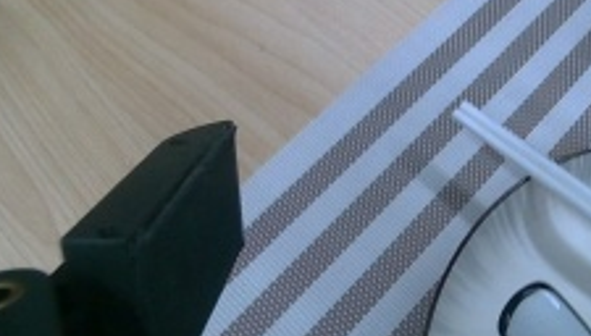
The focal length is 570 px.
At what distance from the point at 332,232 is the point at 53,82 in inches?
5.40

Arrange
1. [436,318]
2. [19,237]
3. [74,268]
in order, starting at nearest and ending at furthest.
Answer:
[74,268] < [436,318] < [19,237]

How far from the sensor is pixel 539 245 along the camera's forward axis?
0.207 m

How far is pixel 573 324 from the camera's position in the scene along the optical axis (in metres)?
0.125

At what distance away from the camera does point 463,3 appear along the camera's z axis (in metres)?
0.256

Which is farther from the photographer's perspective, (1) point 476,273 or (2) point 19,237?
(2) point 19,237

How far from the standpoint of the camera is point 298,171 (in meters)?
0.239

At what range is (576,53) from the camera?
9.56 inches

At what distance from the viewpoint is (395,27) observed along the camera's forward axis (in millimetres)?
256

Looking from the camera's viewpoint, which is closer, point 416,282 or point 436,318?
point 436,318

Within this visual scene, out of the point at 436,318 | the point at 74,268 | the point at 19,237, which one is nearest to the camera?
the point at 74,268

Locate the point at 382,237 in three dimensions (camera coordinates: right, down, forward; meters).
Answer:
(0.035, 0.027, 0.227)

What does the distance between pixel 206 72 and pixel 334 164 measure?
0.234 ft

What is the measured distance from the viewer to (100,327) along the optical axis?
71mm

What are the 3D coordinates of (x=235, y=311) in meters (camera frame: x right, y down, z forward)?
(-0.021, 0.053, 0.224)

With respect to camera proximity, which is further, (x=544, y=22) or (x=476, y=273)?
(x=544, y=22)

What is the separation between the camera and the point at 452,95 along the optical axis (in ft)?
0.795

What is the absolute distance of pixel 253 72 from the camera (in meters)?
0.256

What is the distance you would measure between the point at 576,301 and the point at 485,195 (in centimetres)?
5.3

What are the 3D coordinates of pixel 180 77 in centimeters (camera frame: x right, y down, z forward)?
(-4.9, -4.0, 25.8)

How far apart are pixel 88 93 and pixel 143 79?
2.3 cm

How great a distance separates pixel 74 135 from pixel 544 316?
0.657 ft
